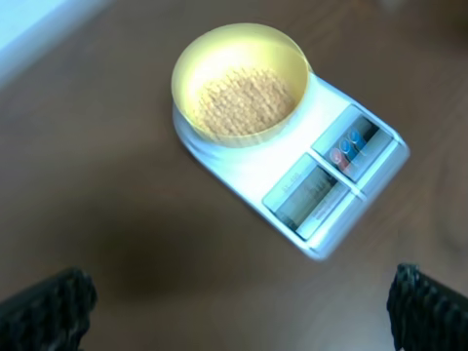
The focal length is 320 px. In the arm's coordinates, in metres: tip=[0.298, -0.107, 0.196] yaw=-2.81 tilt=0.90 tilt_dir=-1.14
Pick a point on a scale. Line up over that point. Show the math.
Scale: pixel (310, 176)
Going straight down, the gripper lands at: (269, 312)
Error right in the image ≈ 0.042 m
Error up in the image ≈ 0.116 m
Image right, in the arm's axes = (cos(yaw), sin(yaw)) = (cos(-2.81), sin(-2.81)) = (-0.946, -0.326)
Image up, in the arm's axes = (-sin(yaw), cos(yaw)) = (0.326, -0.946)
Move = error right × image right + error up × image up = 0.042 × (-0.946, -0.326) + 0.116 × (0.326, -0.946) = (-0.002, -0.123) m
Goal = tip + move = (0.298, -0.107) + (-0.002, -0.123) = (0.296, -0.230) m
Length of the move = √((-0.002)² + (-0.123)²) = 0.123 m
Already lined up (within 0.02 m)? 0.123 ≥ 0.02, so no
